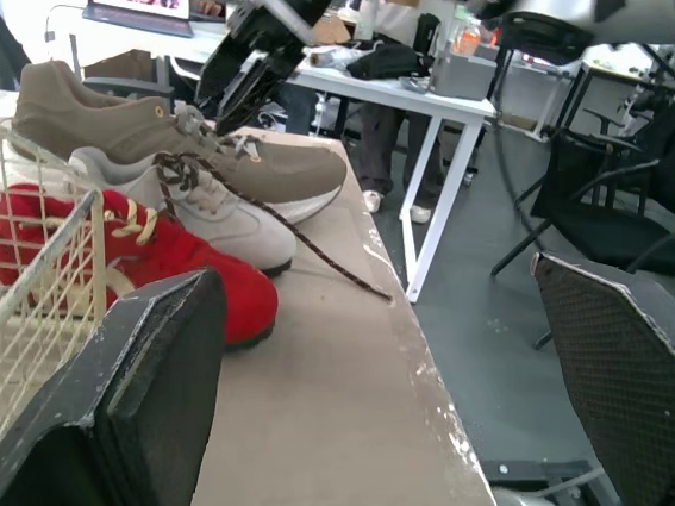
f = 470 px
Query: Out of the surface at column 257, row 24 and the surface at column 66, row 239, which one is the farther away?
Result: surface at column 257, row 24
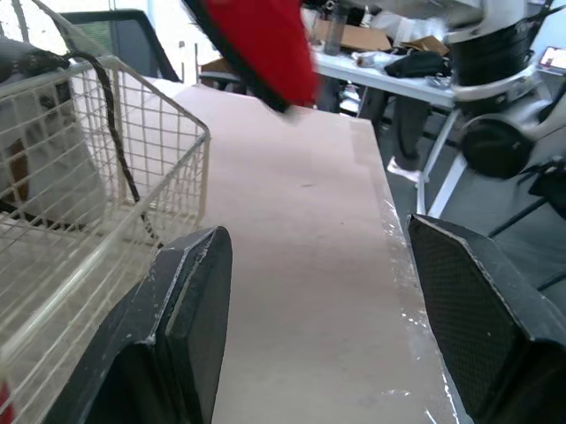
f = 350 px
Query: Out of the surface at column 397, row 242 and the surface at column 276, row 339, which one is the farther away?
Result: surface at column 397, row 242
